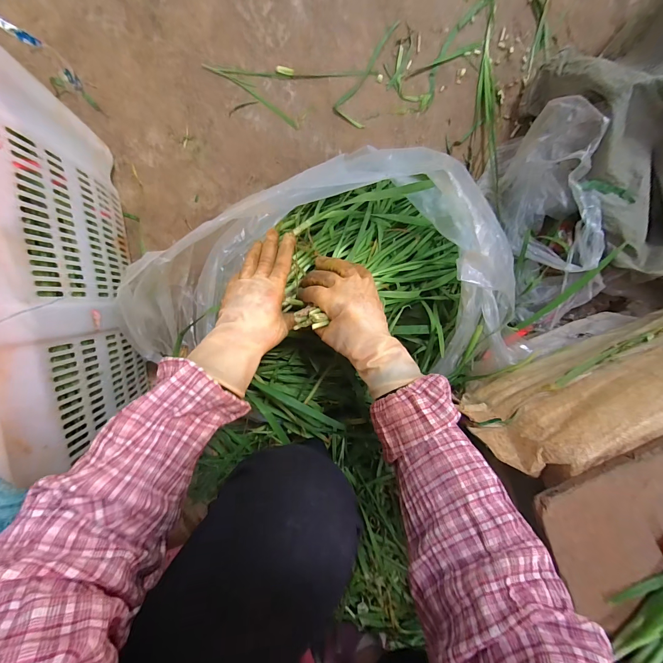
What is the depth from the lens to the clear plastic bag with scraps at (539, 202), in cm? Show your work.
Opposite edges: (552, 99), (546, 329)
True span across the line of sight ~ 41.3 cm
Span in pixels = sqrt((552 - 546)**2 + (329 - 99)**2) = 230 px
Focal length ~ 310 px
Depth = focal length * true span / span in pixels = 310 * 41.3 / 230 = 55.7 cm
